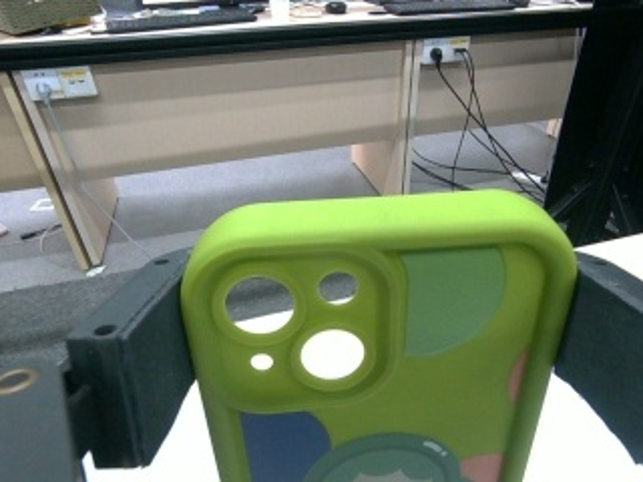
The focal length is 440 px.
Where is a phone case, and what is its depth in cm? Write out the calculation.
Pixel: (376, 384)
Opposite edges: (187, 336), (559, 336)
Size in pixels = 559 - 187 = 372 px
True size ≈ 7.0 cm
Depth = focal length · true size / size in pixels = 440 · 7.0 / 372 = 8.3 cm
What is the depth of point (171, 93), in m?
1.375
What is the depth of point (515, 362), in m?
0.085
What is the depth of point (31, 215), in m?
1.970
